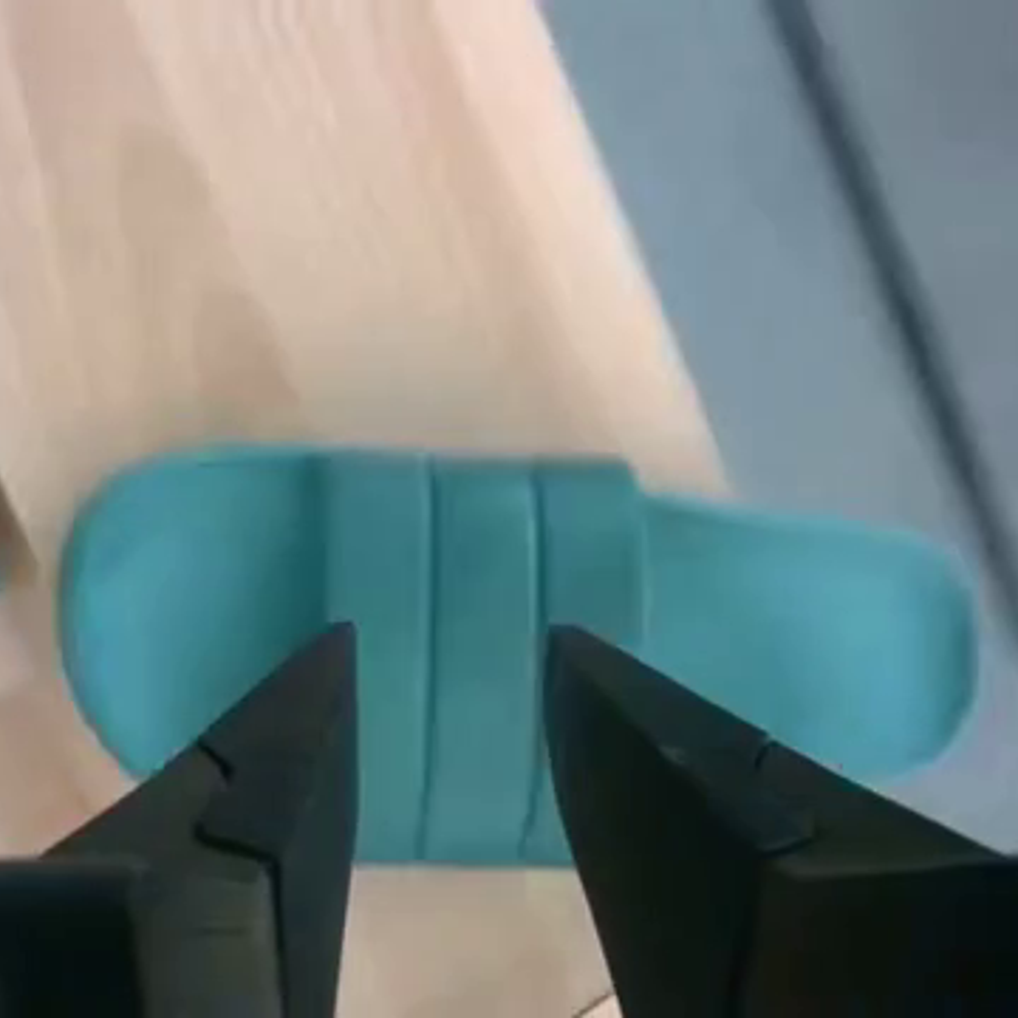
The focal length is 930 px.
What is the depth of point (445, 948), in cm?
31.3
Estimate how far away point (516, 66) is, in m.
0.27
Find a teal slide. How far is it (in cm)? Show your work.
Location: (241, 547)
Opposite edges: (506, 864), (524, 463)
Span in the image = sqrt((524 - 506)**2 + (864 - 463)**2) = 401 px
Actual span ~ 9.3 cm
Depth = focal length * actual span / span in the image = 930 * 9.3 / 401 = 21.6 cm
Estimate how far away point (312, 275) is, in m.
0.25
